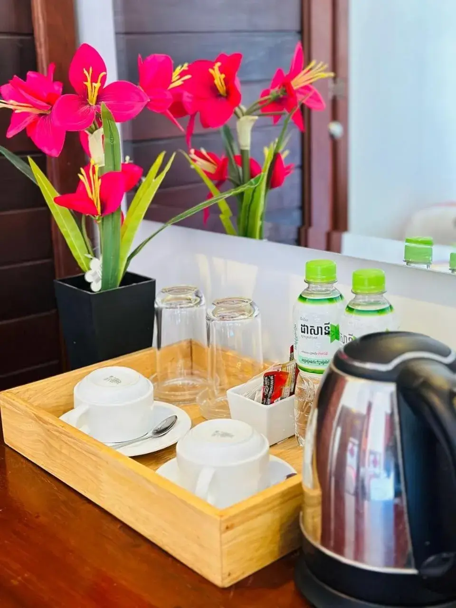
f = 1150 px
[INFO] est. distance the black square planter located at (105, 318) to the plastic water bottle located at (315, 334): 0.29 m
[INFO] the clear glass tumbler located at (230, 352) distance from viewpoint: 1.30 m
[INFO] which farther the black square planter or the white ceramic saucer located at (275, 470): the black square planter
